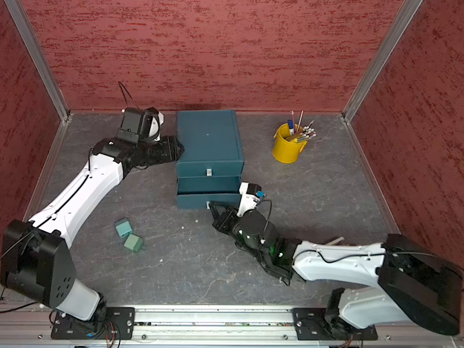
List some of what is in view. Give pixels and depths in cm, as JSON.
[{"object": "upper teal drawer", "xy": [192, 168], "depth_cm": 82.8}, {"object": "pens in cup", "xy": [302, 132], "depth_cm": 94.9}]
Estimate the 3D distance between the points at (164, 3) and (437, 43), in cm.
78.4
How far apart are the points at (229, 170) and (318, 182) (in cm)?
39.6
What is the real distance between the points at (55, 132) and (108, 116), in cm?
22.8
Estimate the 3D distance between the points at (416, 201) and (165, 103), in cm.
92.6
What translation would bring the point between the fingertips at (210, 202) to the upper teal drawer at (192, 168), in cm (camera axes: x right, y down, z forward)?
-5.0, -9.4, 0.2
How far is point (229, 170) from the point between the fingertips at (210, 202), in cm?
10.5
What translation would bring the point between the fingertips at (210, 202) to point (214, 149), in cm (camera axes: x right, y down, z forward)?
1.1, -14.7, 0.8
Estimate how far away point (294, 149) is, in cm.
101.8
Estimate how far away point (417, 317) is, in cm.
45.5
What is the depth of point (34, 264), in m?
0.46
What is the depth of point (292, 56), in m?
1.06
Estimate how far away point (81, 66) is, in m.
1.10
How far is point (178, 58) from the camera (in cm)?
106.2
